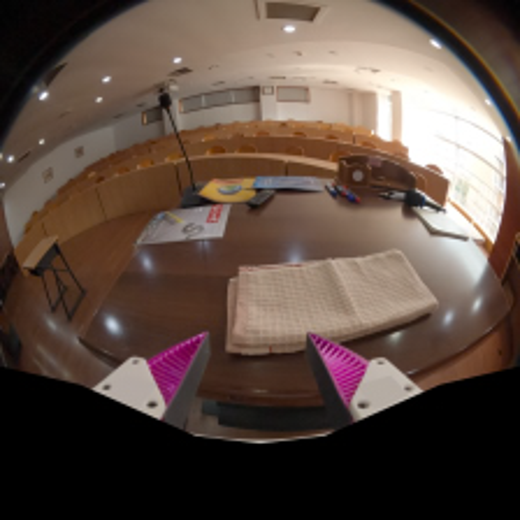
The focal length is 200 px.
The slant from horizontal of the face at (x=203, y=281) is 0°.
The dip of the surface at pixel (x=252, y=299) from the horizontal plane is 7°.
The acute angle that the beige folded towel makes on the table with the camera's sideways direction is 5°.
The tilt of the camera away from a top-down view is 51°.
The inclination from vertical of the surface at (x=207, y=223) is 88°.
